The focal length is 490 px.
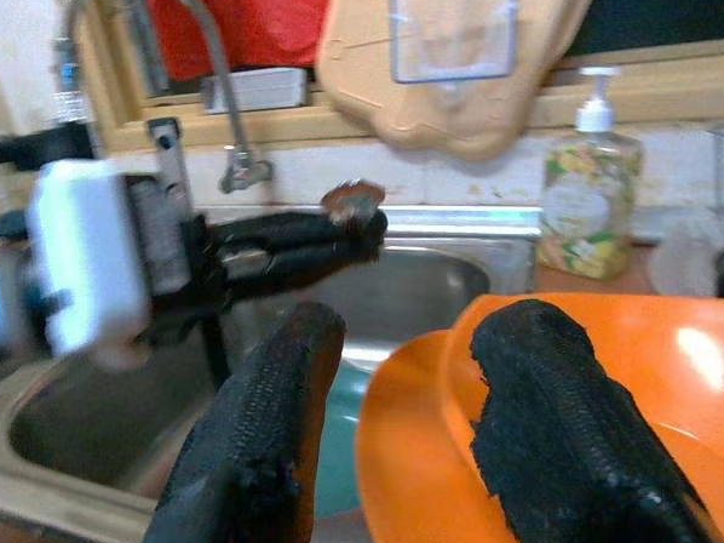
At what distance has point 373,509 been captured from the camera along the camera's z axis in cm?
21.3

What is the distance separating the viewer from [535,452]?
71 mm

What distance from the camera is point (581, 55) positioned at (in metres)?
0.543

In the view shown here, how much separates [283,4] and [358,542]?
0.633 metres

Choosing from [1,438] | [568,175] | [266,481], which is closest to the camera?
[266,481]

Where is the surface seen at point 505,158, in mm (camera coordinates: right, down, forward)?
(166, -131, 563)

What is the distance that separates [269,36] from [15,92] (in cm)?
49.4

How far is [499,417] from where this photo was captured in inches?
3.29

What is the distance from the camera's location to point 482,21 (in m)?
0.489

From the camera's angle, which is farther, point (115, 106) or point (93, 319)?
point (115, 106)

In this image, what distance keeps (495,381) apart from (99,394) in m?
0.466

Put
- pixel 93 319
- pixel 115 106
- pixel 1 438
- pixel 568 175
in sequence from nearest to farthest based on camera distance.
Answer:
pixel 93 319
pixel 1 438
pixel 568 175
pixel 115 106

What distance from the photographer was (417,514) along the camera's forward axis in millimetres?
215

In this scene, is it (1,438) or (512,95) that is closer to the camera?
(1,438)

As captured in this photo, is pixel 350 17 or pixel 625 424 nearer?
pixel 625 424

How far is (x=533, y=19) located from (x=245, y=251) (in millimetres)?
451

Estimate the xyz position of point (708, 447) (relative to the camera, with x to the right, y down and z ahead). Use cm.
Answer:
(16.7, 8.5, 23.1)

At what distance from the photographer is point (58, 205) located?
119 mm

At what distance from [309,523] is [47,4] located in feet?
3.063

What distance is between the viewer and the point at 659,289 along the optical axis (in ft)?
1.256

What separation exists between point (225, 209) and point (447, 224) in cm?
34.2

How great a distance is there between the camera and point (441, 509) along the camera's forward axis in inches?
8.59

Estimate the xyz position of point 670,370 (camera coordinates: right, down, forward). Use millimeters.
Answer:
(164, 52, 255)
